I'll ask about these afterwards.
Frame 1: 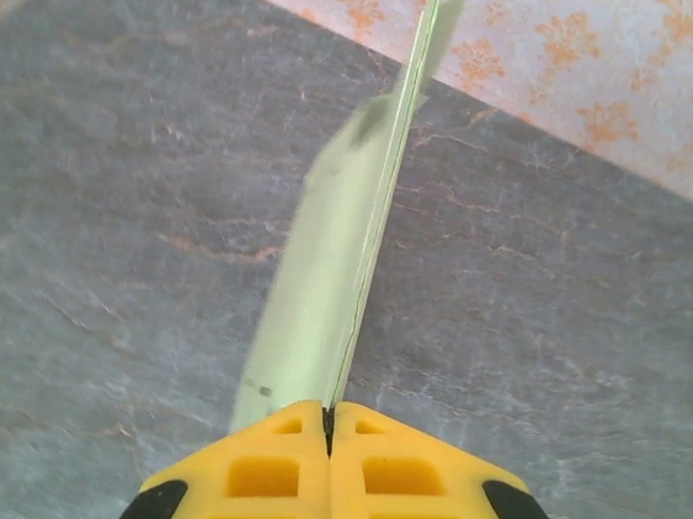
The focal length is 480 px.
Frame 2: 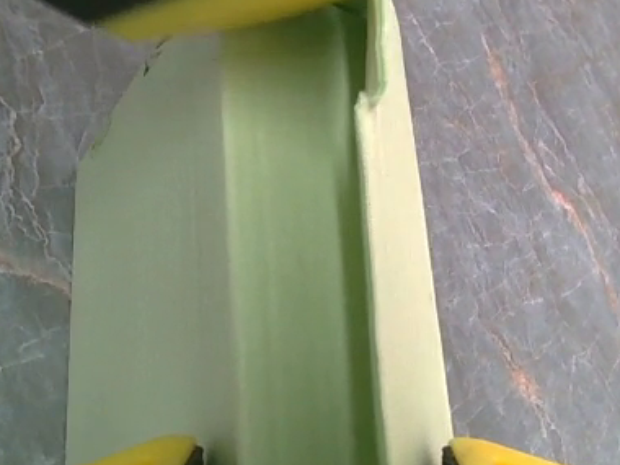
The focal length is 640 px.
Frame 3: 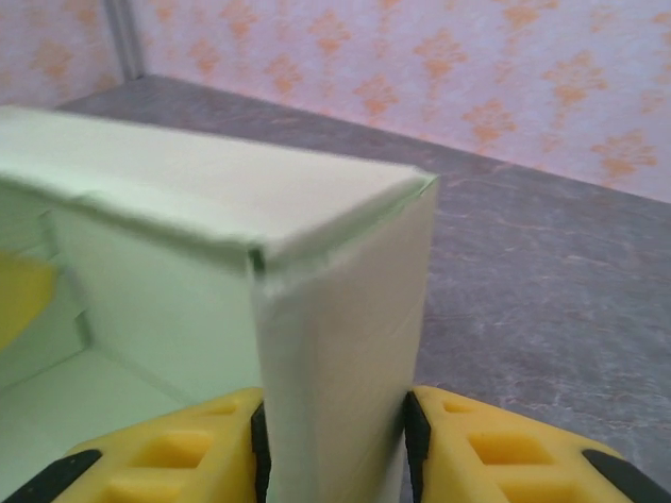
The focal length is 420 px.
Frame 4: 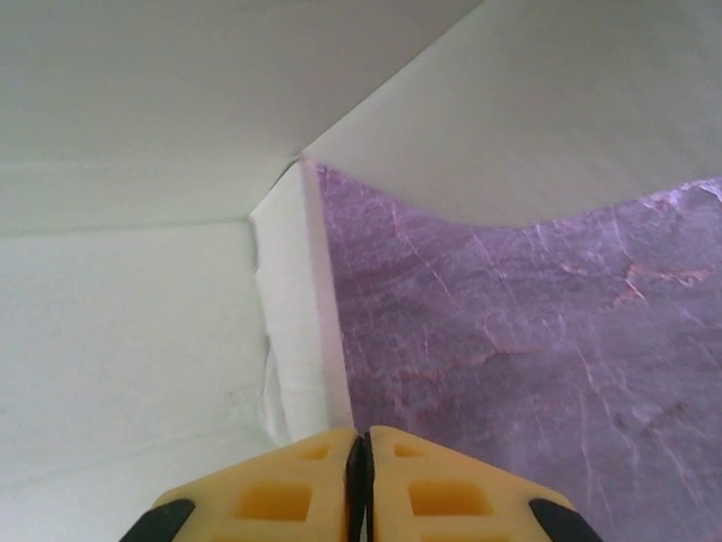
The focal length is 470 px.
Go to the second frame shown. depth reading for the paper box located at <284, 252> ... 9 cm
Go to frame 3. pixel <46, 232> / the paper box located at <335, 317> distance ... 15 cm
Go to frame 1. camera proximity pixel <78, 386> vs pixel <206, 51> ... pixel <78, 386>
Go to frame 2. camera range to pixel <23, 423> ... 16 cm
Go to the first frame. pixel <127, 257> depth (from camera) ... 43 cm
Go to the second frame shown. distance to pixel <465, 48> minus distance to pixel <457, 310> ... 6 cm
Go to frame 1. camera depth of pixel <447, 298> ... 43 cm
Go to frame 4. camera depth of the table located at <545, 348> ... 13 cm
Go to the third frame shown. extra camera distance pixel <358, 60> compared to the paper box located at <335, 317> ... 45 cm
